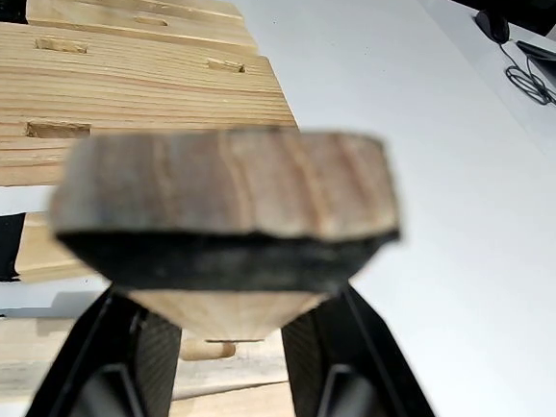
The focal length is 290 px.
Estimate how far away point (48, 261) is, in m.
0.16
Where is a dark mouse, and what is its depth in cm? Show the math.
Pixel: (492, 23)
Edges: (480, 11), (508, 39)
Size in the image = sqrt((508 - 480)^2 + (39 - 11)^2) = 40 px
Real size ≈ 8.9 cm
Depth = focal length * real size / size in the image = 290 * 8.9 / 40 = 64.5 cm
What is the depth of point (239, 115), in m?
0.24
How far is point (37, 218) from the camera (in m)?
0.17
